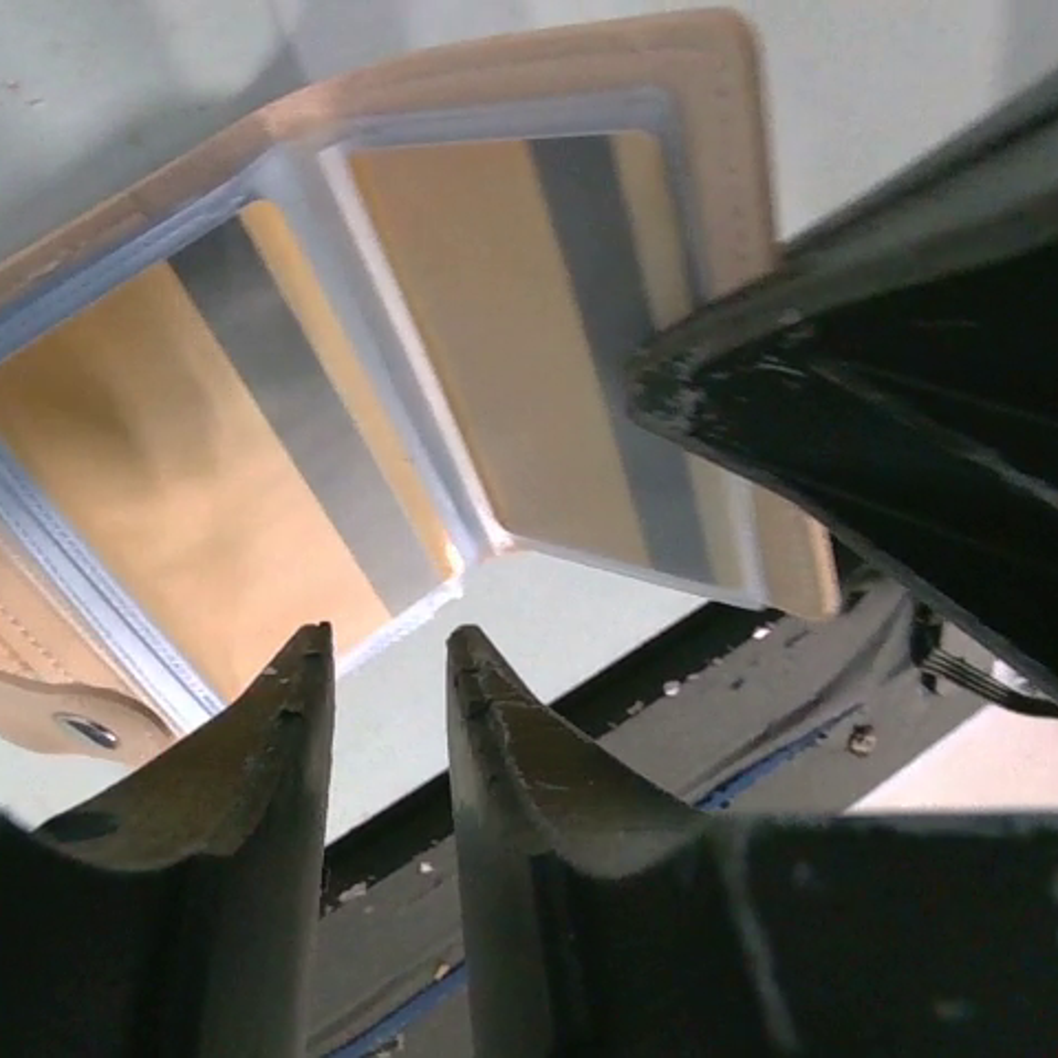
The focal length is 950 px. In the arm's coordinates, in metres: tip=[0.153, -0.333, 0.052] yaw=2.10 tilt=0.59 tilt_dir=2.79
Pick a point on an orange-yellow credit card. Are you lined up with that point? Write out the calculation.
Orange-yellow credit card: pixel (184, 441)
Where the gripper would land: (300, 550)
Offset right in the picture ≈ -0.018 m
Offset up in the picture ≈ 0.026 m
Picture right, in the arm's axes = (cos(yaw), sin(yaw)) = (cos(2.10), sin(2.10)) = (-0.505, 0.863)
Picture up, in the arm's axes = (-sin(yaw), cos(yaw)) = (-0.863, -0.505)
Move = offset right * picture right + offset up * picture up = -0.018 * (-0.505, 0.863) + 0.026 * (-0.863, -0.505) = (-0.013, -0.029) m
New position = tip + move = (0.153, -0.333) + (-0.013, -0.029) = (0.140, -0.362) m
Distance to move = sqrt((-0.013)^2 + (-0.029)^2) = 0.032 m
Lined up (within 0.02 m)? 0.032 >= 0.02, so no
